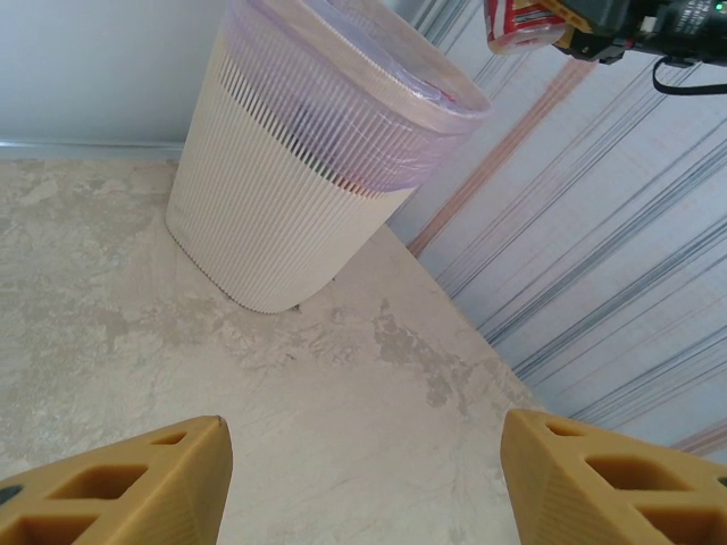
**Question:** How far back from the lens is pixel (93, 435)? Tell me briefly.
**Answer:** That's 33.6 cm.

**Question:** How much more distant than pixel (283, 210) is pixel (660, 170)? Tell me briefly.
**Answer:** About 20.0 cm further away.

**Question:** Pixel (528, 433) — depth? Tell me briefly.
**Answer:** Somewhere near 7.9 cm.

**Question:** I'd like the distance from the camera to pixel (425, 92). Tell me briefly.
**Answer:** The camera is 32.4 cm from pixel (425, 92).

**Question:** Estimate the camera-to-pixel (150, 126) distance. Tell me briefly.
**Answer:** 65.7 cm from the camera.

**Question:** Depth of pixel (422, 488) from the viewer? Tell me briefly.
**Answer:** Approximately 47.1 cm.

